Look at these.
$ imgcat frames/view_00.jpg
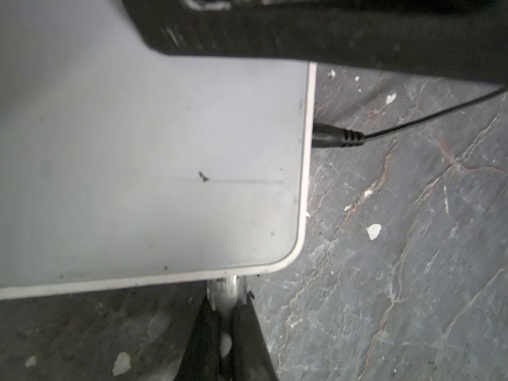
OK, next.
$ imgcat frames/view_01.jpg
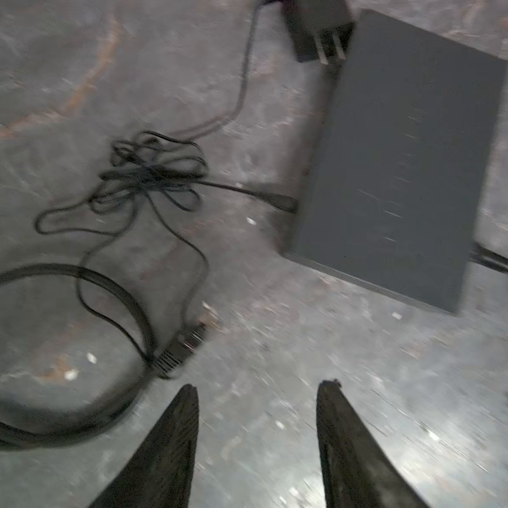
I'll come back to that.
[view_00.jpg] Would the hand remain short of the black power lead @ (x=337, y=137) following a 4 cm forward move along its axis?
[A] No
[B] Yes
A
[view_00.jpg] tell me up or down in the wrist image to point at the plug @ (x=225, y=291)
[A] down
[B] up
B
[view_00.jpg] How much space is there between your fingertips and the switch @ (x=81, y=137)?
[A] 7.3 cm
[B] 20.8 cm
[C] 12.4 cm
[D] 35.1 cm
A
